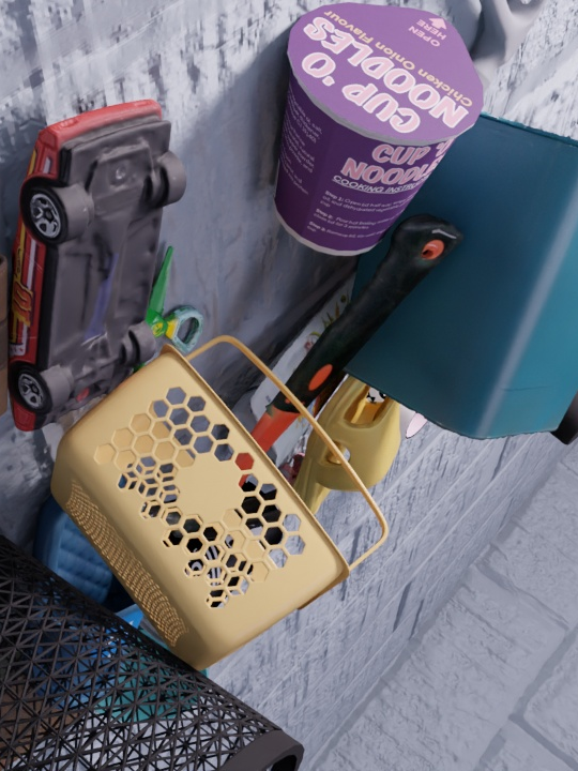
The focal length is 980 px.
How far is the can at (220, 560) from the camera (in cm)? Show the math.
Opposite edges: (239, 476), (238, 646)
Real span ≈ 15.1 cm
Span in pixels = √((239 - 238)² + (646 - 476)²) = 170 px
Depth = focal length · real span / span in pixels = 980 · 15.1 / 170 = 87.0 cm
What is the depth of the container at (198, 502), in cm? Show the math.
Opposite edges: (126, 379), (300, 608)
Real span ≈ 18.7 cm
Span in pixels = √((300 - 126)² + (608 - 379)²) = 288 px
Depth = focal length · real span / span in pixels = 980 · 18.7 / 288 = 63.6 cm
